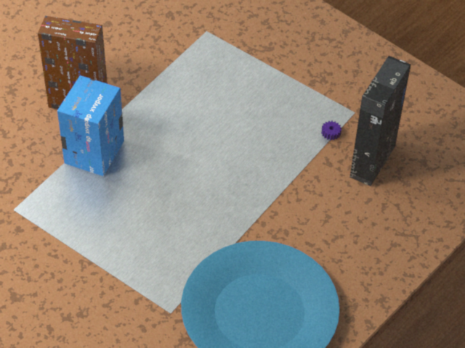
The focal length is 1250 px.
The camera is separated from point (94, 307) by one hundred seventy-one centimetres.
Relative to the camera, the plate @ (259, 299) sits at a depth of one hundred seventy-two centimetres.
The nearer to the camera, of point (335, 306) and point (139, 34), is point (335, 306).
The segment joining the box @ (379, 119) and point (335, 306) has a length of twenty-seven centimetres.
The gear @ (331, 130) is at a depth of one hundred ninety centimetres.
